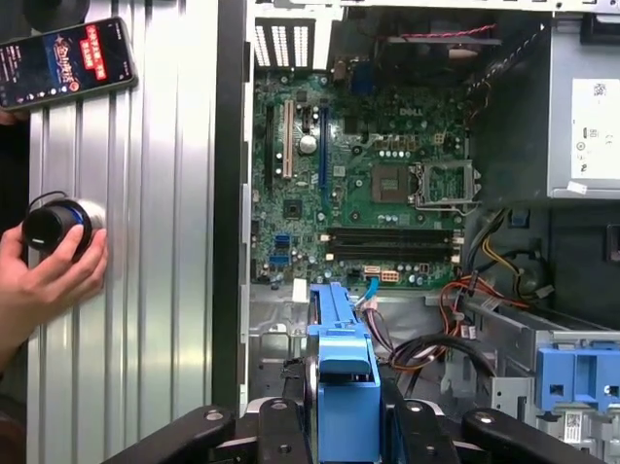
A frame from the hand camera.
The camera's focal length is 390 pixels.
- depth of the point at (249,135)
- 0.289 meters.
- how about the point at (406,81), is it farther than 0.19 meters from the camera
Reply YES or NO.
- YES
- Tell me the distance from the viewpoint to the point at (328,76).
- About 0.437 meters.
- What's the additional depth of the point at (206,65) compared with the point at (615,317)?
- The point at (206,65) is farther by 0.103 meters.
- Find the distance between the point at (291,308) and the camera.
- Looks like 0.389 meters.
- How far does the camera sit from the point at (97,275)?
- About 0.426 meters from the camera.
